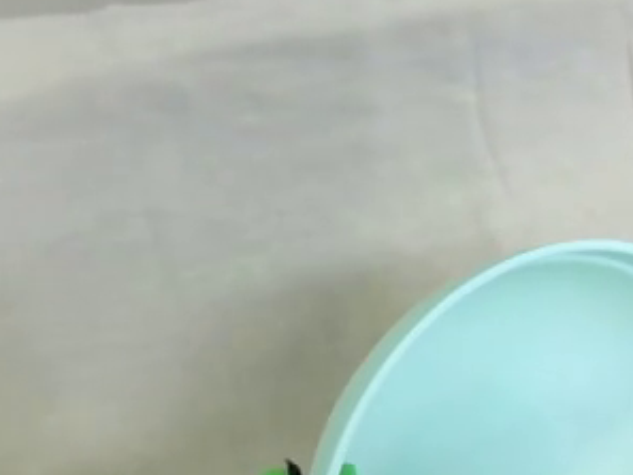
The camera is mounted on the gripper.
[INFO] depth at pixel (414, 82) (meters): 0.292
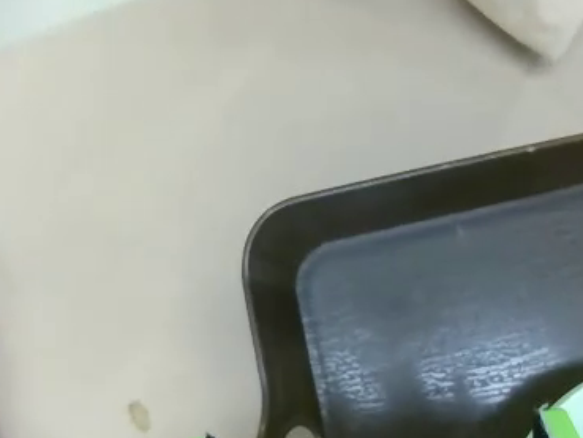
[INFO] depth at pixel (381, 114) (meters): 0.286
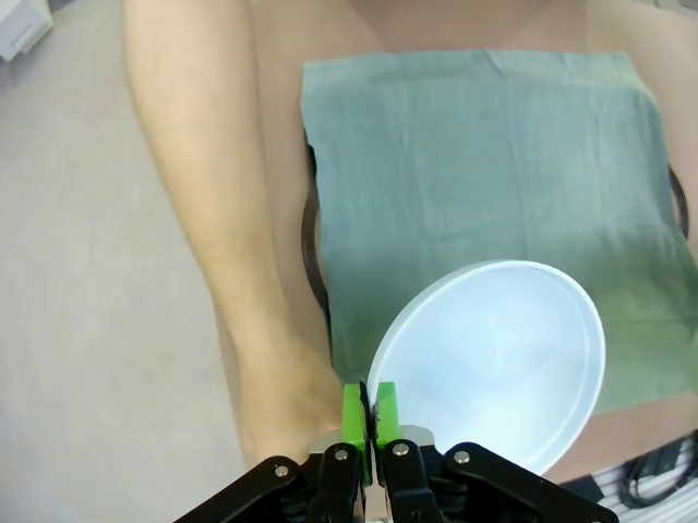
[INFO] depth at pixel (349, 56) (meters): 0.368
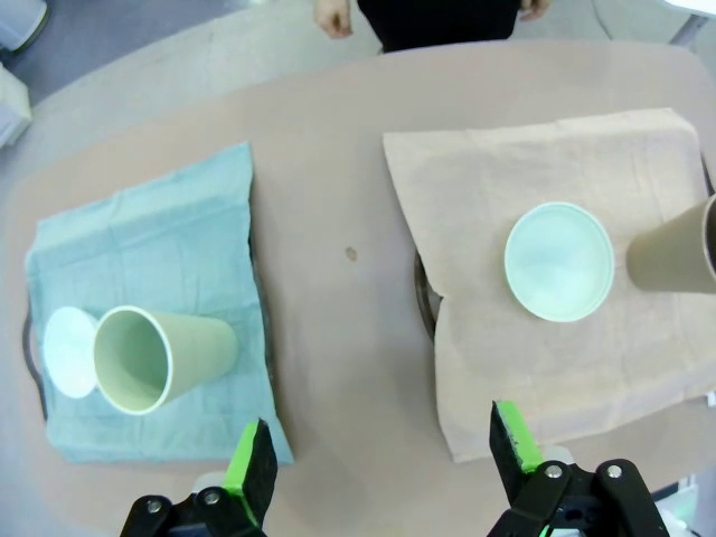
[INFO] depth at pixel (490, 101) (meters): 0.446
